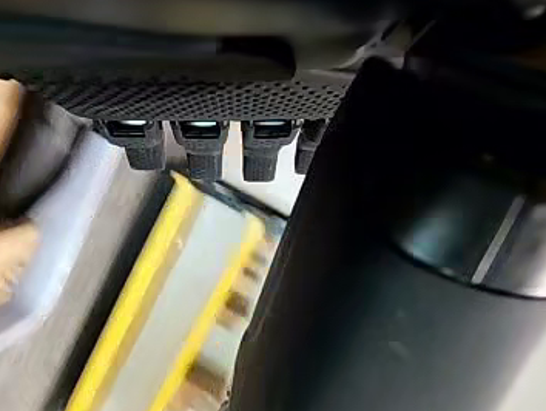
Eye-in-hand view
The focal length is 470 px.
Operator: What's the spatial distance between the surface at (452, 380) and the surface at (270, 319) (millimeters)?
Robot: 24
Operator: is the camera less than 200 millimetres away from the surface at (99, 112)
Robot: Yes
Operator: Estimate depth: the surface at (452, 380). (Unit: millimeters)
Robot: 57
Operator: Let me know the depth of the surface at (270, 319). (Unit: millimeters)
Robot: 66
Operator: Looking at this photo, is the surface at (51, 149) or the surface at (48, 67) farther from where the picture was taken?
Robot: surface at (51, 149)
Operator: Find the distance between the surface at (485, 197) and the camera. (Unit: millimeters)
Robot: 47
